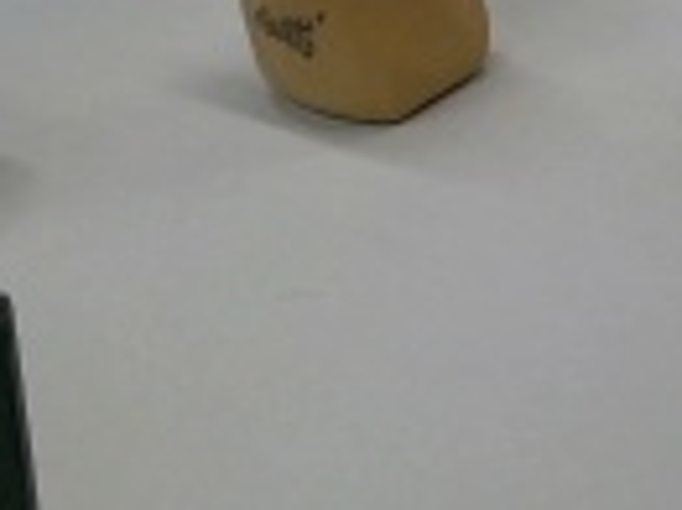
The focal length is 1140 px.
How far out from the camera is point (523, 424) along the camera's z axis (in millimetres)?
241

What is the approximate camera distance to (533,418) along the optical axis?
241mm

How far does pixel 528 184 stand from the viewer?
321mm

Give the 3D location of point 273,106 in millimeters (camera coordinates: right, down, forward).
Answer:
(-22, -52, 400)

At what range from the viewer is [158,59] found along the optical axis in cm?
45.9

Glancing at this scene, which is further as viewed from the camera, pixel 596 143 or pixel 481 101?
pixel 481 101

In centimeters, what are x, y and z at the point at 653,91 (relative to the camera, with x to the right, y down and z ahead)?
(10.0, -5.2, 35.2)

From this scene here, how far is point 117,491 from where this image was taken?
0.831 ft

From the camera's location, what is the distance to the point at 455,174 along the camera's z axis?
1.100ft

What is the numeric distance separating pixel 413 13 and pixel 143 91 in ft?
0.420

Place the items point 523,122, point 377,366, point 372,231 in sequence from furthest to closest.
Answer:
1. point 523,122
2. point 372,231
3. point 377,366

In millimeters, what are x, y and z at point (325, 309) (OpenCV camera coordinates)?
(-3, 14, 293)

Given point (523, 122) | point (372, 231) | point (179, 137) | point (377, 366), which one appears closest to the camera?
point (377, 366)

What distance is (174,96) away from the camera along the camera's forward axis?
1.399 feet

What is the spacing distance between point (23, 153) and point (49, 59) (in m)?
0.086

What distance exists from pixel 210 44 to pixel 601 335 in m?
0.254

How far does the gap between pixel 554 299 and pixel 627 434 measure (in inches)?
2.02

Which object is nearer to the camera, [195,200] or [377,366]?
[377,366]

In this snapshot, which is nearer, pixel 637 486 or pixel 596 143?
pixel 637 486

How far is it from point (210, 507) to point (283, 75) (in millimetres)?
177

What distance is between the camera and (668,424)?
0.230m

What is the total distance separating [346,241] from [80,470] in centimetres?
9.7

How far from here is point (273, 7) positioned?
1.199 feet
